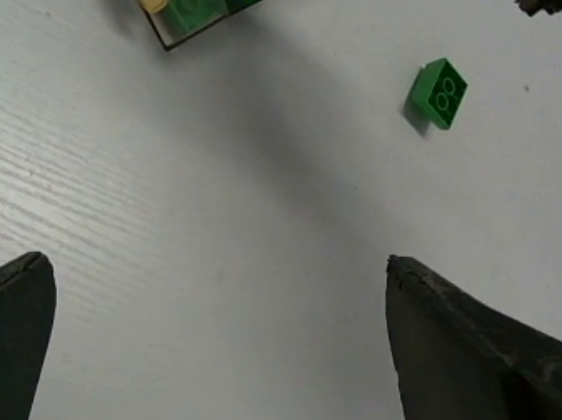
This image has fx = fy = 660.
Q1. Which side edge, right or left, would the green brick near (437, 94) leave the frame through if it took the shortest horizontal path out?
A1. right

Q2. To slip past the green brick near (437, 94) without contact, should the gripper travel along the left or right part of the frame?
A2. left

